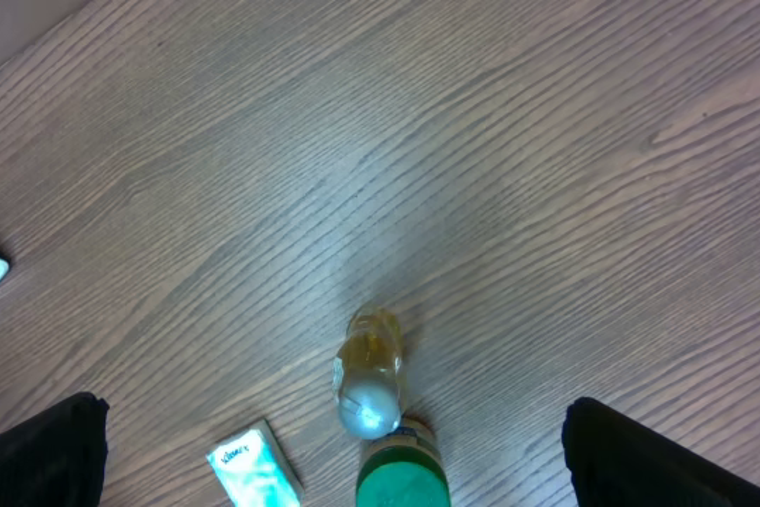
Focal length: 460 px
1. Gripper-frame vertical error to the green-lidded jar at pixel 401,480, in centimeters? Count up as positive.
-19.8
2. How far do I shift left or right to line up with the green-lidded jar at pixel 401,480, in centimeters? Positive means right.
3.7
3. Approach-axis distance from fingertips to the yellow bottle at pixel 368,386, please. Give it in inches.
4.3
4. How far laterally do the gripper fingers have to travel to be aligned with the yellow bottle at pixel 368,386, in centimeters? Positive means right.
1.0
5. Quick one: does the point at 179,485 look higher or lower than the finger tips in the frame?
Lower
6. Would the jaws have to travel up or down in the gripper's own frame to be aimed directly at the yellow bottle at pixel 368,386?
down
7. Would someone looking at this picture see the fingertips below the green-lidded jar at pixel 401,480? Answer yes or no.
No
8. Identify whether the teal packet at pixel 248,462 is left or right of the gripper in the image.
left
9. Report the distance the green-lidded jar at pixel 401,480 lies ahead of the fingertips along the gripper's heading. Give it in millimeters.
144
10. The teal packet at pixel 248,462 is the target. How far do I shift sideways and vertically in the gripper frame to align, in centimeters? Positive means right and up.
-8.3, -24.5
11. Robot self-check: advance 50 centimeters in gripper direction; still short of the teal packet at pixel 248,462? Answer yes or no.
No
